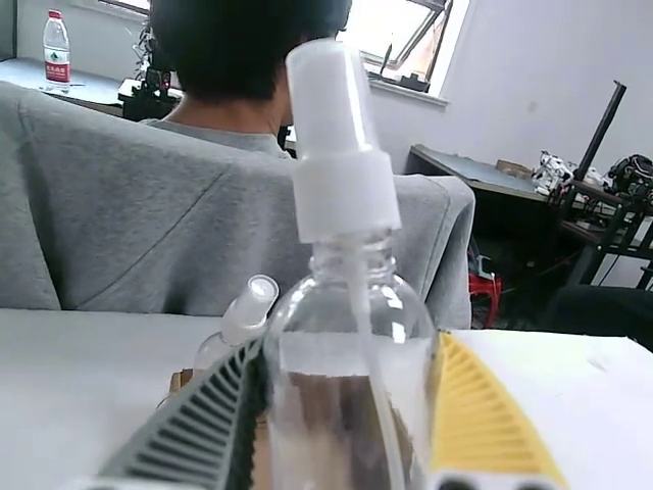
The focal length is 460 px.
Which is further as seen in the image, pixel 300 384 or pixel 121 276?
pixel 121 276

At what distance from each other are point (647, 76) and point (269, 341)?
133.98 inches

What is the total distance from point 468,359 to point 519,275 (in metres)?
2.11

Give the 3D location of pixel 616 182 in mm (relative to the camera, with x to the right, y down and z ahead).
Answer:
(1193, -265, 1910)

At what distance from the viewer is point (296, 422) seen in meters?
0.10

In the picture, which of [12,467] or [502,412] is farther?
[12,467]

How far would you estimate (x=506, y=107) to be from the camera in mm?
2719

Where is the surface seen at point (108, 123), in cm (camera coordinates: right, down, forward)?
(-19.2, -10.7, 40.3)

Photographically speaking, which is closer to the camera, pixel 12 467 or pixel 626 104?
pixel 12 467

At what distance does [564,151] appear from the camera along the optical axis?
2850mm

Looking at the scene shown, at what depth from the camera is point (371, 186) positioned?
0.310 ft

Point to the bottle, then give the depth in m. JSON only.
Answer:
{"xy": [352, 346], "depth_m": 0.095}

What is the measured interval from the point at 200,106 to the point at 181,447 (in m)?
0.49

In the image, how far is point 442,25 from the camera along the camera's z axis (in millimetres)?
2520

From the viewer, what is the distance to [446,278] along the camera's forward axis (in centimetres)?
58.9

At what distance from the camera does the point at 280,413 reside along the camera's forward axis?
107mm

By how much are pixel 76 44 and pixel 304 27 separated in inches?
85.64

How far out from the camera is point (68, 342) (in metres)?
0.40
